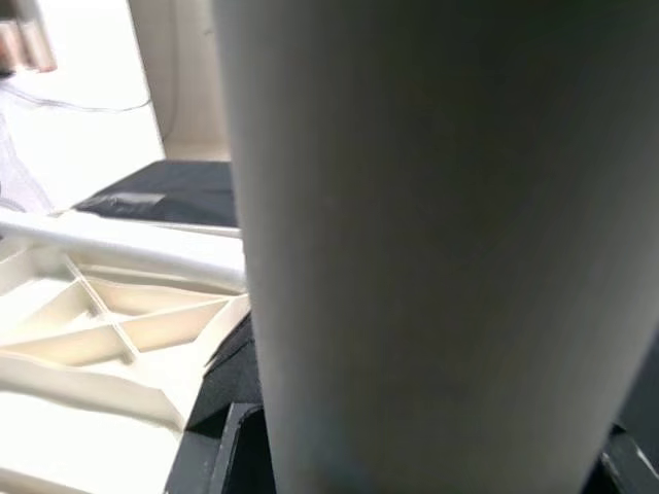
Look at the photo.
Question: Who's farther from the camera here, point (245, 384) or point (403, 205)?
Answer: point (245, 384)

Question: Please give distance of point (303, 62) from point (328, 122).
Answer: 0.6 cm

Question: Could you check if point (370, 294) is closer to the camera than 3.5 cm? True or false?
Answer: false

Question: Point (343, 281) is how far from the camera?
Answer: 4.7 cm

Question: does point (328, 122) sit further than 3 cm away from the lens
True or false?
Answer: true

